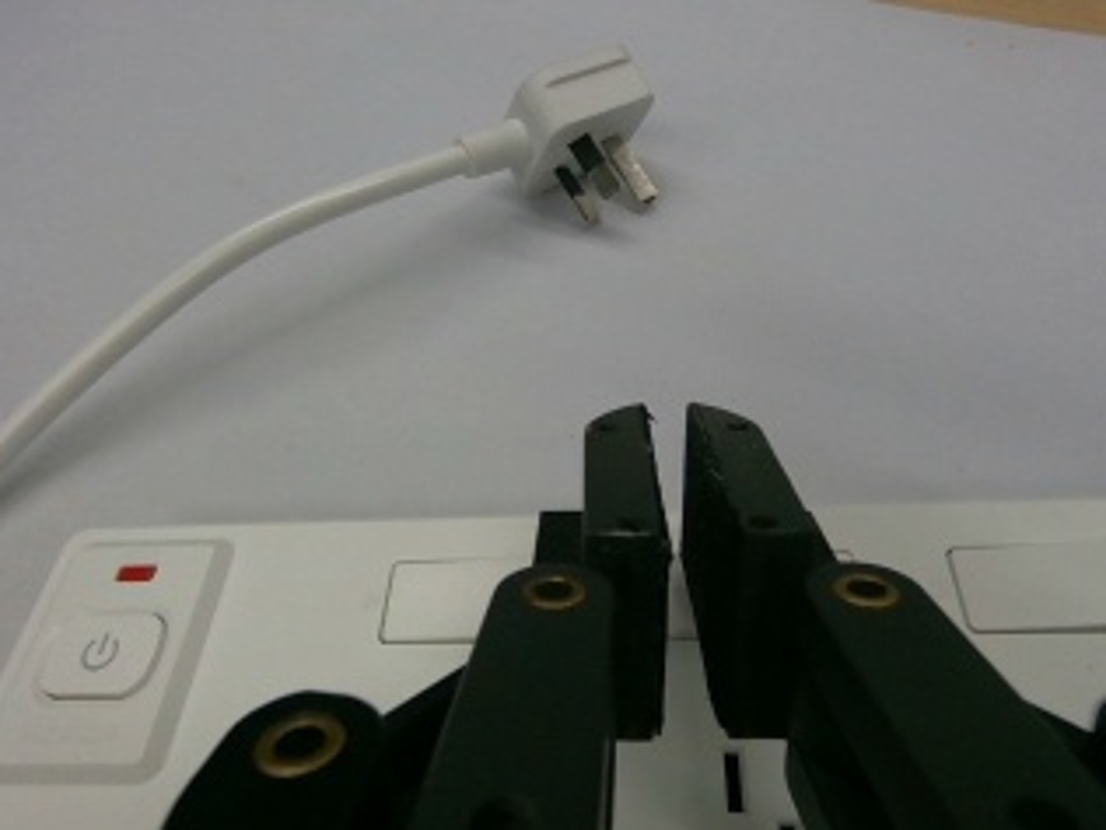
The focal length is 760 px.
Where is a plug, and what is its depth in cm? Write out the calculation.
Location: (582, 99)
Edge pixels: (577, 60), (589, 221)
Apparent size = sqrt((589 - 577)^2 + (221 - 60)^2) = 161 px
Physical size: about 4.0 cm
Depth = focal length * physical size / apparent size = 760 * 4.0 / 161 = 18.9 cm
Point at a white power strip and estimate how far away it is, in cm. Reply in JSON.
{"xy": [197, 621], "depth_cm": 12.0}
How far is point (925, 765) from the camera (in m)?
0.050
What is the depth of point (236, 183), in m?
0.236
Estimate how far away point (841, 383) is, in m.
0.168
